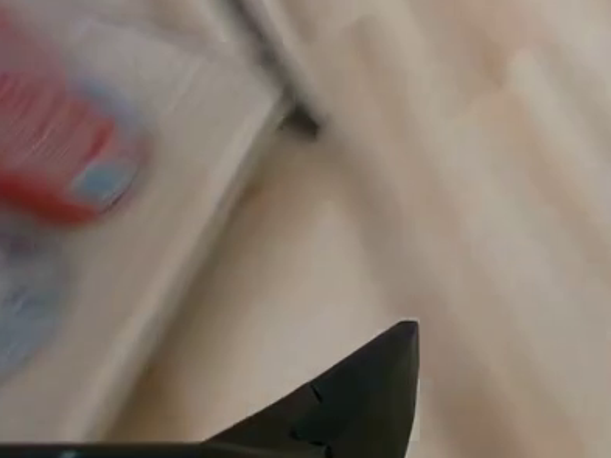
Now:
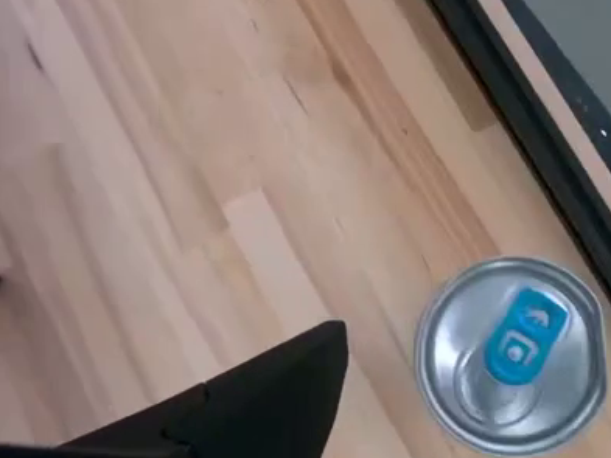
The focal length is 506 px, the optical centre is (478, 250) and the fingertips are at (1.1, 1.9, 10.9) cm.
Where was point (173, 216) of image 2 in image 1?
[460, 73]
